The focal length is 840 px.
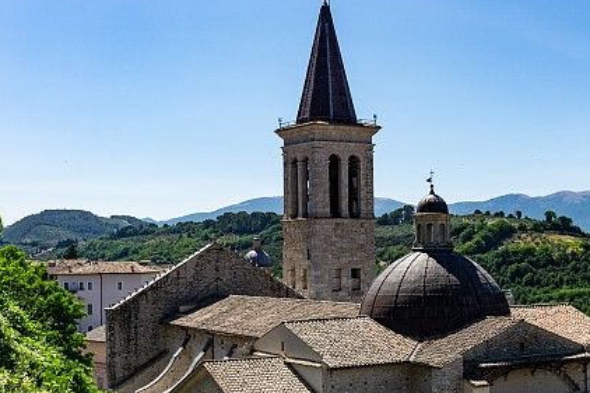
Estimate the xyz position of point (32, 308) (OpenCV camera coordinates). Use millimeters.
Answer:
(-7438, 3218, 24662)

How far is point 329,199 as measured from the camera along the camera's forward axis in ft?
134

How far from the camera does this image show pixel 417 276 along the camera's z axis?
28.2m

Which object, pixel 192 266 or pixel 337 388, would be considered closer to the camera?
pixel 337 388

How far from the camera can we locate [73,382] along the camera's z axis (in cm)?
2017

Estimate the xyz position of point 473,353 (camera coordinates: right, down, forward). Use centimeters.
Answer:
(546, 480, 2516)

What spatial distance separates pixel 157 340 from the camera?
38.1 metres

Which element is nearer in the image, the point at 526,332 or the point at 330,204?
the point at 526,332

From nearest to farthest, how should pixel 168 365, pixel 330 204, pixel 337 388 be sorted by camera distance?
pixel 337 388 < pixel 168 365 < pixel 330 204

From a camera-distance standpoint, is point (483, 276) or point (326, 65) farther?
point (326, 65)

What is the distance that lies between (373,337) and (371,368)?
1774 millimetres

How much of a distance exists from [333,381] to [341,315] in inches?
226

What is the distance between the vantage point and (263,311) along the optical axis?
33482 millimetres

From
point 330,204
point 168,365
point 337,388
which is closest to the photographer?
point 337,388

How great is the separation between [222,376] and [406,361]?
5.61m

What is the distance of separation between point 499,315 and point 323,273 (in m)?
13.6

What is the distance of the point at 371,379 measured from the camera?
25537 mm

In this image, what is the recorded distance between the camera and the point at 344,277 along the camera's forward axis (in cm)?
4092

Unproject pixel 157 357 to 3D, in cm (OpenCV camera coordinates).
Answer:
(-608, 718, 3780)

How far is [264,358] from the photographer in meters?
27.3

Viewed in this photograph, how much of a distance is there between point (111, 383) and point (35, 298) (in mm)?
12730

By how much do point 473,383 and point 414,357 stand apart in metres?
2.24

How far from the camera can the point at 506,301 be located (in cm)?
2917
